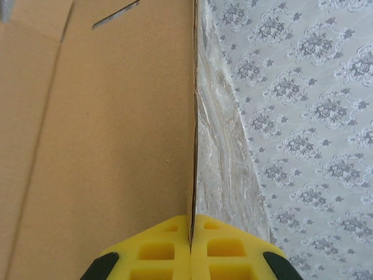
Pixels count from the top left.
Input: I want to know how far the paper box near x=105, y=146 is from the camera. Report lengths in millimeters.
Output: 173 millimeters
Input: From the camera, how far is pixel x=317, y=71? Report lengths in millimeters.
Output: 397 millimeters
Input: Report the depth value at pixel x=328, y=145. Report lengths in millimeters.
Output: 422 millimeters
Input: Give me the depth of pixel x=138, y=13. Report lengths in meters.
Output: 0.187 meters
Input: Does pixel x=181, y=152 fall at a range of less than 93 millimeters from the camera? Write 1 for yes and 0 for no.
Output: 0
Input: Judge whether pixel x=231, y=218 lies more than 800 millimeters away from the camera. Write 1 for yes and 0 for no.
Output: 0
